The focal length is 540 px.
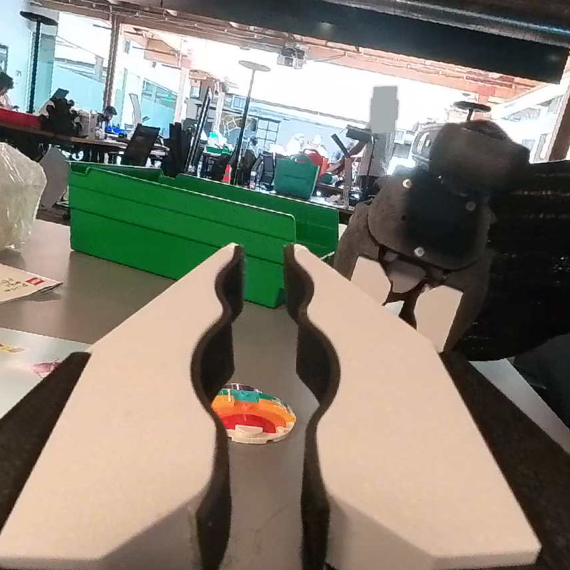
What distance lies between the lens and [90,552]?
0.204 feet

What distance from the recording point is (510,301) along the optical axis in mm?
409

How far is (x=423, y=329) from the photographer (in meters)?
0.323

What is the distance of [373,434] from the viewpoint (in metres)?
0.079

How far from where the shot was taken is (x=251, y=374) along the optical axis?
395 mm

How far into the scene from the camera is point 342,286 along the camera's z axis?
0.115m

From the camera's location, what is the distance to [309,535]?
0.750 feet

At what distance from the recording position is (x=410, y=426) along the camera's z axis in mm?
81

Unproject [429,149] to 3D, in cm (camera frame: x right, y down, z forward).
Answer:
(7.1, -6.6, 27.1)

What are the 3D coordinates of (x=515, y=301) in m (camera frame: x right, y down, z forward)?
(0.172, 0.014, 0.408)

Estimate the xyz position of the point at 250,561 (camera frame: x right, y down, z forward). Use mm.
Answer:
(-14, 112, 212)

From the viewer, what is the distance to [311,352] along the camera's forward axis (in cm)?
10.6
